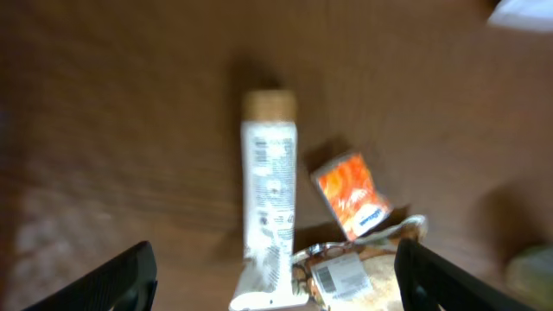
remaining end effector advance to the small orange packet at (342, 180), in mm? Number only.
163
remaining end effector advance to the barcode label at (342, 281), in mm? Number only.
118
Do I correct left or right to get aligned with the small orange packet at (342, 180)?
right
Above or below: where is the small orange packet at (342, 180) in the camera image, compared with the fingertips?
above
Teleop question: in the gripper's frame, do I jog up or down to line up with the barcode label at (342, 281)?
down
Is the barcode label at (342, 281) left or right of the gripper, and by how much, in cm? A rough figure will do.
right by 6
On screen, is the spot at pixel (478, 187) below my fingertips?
no
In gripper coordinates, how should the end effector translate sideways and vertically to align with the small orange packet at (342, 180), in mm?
right by 63 and down by 68
